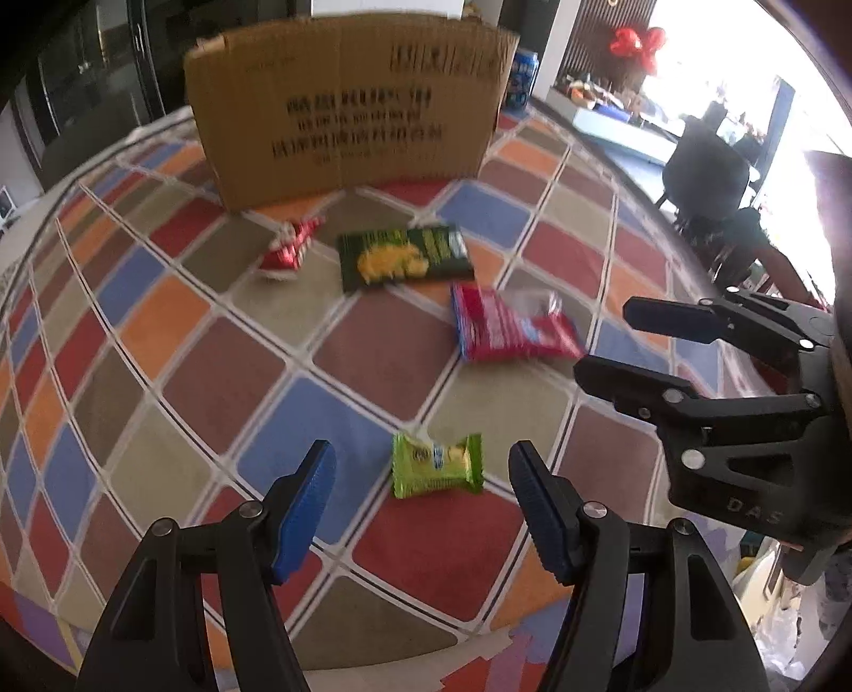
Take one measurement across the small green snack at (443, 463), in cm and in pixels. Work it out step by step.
Physical size ≈ 4.3 cm
Endpoints: (392, 466), (481, 461)
Apparent size = √((481 − 392)² + (466 − 461)²) = 89 px
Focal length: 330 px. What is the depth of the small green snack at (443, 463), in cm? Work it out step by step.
Distance = focal length × physical size ÷ apparent size = 330 × 4.3 ÷ 89 = 15.9 cm
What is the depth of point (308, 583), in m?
0.125
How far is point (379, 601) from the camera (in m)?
0.125
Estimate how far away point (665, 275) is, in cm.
25.3
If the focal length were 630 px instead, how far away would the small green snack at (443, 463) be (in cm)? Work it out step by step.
Distance = focal length × physical size ÷ apparent size = 630 × 4.3 ÷ 89 = 30.4 cm
